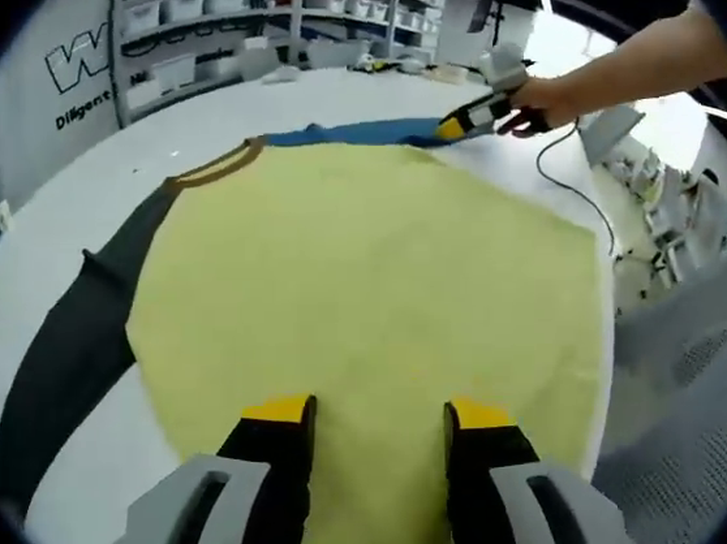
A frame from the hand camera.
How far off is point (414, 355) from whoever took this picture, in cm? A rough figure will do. It's about 14 cm away.
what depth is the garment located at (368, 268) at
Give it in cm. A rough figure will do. I'd estimate 18 cm.
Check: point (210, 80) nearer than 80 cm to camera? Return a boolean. False
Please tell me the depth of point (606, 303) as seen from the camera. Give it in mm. Around 174 mm.
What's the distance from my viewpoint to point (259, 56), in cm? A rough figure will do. Looks like 157 cm.
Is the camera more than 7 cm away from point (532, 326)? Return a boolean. True
